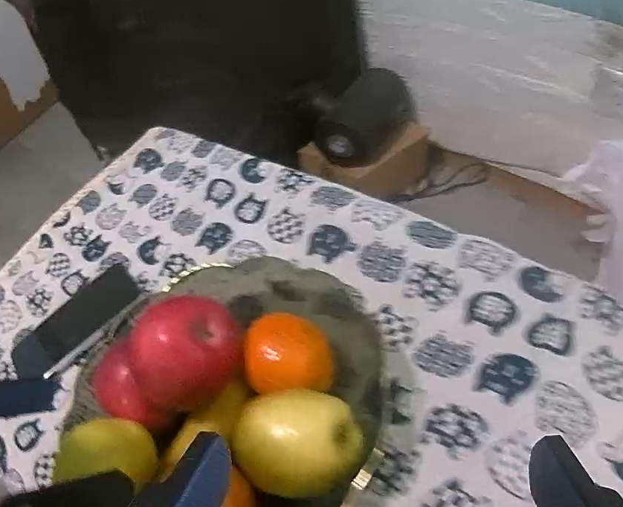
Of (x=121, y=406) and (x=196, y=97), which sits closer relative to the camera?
(x=121, y=406)

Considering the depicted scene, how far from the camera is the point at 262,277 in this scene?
1.195 feet

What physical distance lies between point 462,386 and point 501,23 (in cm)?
69.4

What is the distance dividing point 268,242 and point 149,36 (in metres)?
0.45

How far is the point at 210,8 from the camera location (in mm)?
668

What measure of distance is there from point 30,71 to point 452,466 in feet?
8.99

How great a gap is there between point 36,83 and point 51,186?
3.499ft

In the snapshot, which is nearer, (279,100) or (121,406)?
(121,406)

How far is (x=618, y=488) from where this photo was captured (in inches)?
8.08

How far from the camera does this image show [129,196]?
0.55 metres

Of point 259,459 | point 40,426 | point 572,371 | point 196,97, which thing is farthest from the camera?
point 196,97

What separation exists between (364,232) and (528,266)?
0.14m

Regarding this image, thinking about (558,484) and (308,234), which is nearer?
(558,484)

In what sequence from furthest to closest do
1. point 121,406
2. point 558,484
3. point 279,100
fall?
point 279,100
point 121,406
point 558,484

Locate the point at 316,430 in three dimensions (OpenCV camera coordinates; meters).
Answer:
(0.001, 0.092, 0.227)

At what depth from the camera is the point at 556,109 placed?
72.5 centimetres

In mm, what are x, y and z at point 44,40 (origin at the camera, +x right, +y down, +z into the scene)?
(-501, -406, 679)

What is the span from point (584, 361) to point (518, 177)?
28.37 inches

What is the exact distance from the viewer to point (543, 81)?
709mm

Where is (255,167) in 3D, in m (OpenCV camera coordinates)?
(-0.060, -0.091, 0.481)

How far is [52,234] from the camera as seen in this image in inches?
20.55

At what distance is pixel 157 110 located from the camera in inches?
28.05

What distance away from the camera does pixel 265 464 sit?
228 mm
